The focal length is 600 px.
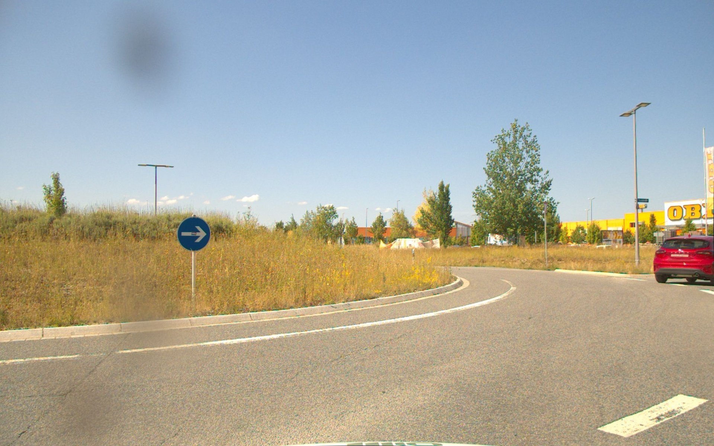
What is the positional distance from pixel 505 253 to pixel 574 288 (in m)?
23.1

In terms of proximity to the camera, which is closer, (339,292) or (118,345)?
(118,345)

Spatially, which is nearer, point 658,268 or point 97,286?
point 97,286

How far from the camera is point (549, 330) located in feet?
29.0

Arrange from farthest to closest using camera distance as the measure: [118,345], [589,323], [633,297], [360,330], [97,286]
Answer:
[633,297] → [97,286] → [589,323] → [360,330] → [118,345]

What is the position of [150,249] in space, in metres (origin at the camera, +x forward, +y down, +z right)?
(15.08, 0.73, -5.33)

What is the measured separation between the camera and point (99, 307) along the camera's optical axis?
9.64 metres

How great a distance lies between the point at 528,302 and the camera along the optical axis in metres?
12.5

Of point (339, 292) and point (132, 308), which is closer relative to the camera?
point (132, 308)

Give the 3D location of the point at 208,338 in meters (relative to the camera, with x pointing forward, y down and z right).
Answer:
(8.27, 1.56, -2.13)

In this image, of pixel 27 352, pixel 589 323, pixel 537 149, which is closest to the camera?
pixel 27 352

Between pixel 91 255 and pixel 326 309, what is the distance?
6.22 meters

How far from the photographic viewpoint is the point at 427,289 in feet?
46.4

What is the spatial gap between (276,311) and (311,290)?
6.30 feet

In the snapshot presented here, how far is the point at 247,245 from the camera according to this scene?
689 inches

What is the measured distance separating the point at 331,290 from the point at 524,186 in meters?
41.0

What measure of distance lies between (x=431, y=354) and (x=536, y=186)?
47180mm

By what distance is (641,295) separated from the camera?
552 inches

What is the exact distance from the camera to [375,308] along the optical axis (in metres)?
11.4

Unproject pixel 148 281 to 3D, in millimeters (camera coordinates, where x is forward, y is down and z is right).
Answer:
(11940, 1185, -4267)

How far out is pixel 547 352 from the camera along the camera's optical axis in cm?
719

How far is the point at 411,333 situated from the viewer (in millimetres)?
8557

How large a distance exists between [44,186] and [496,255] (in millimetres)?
27208
